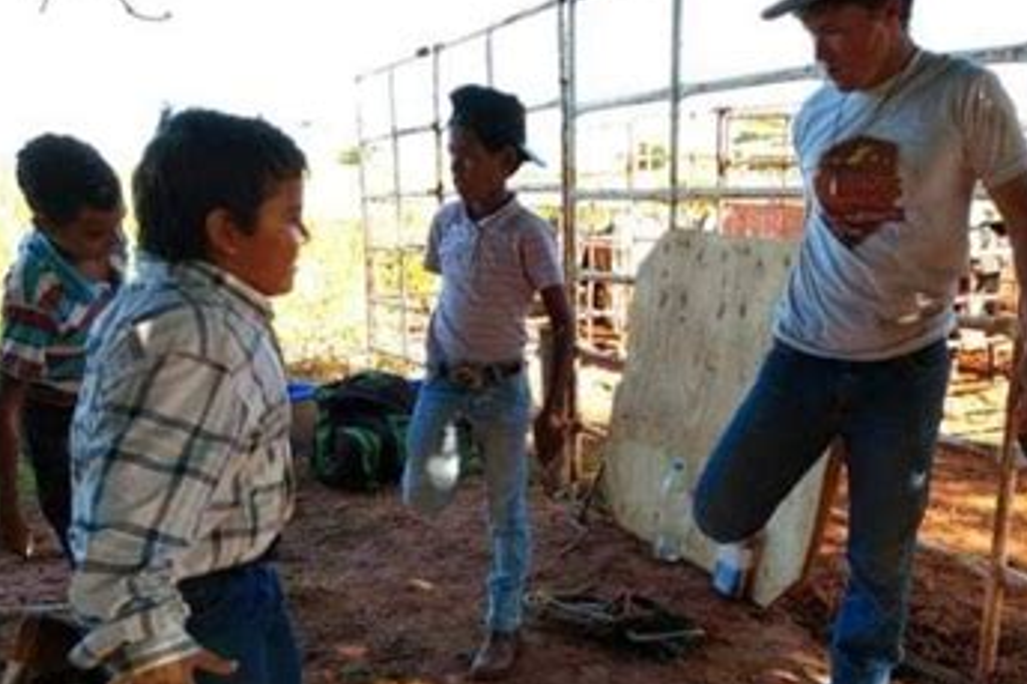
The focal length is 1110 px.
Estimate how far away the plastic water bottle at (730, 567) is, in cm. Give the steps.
Opposite edges: (733, 543), (733, 599)
Actual size: about 22.0 cm
Size in the image = 599 - 543 = 56 px
Distance from the camera = focal length * actual size / size in the image = 1110 * 22.0 / 56 = 436.1 cm
